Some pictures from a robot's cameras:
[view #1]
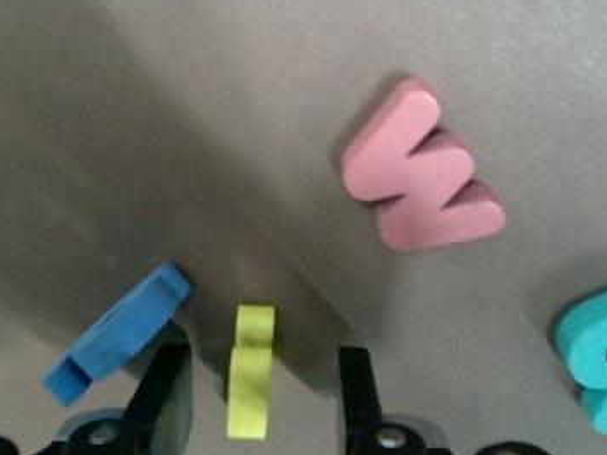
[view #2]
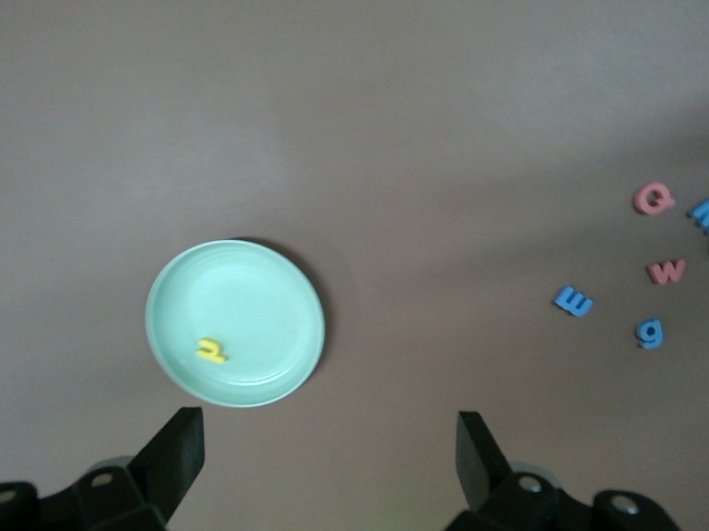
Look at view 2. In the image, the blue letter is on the right.
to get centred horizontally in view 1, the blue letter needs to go right.
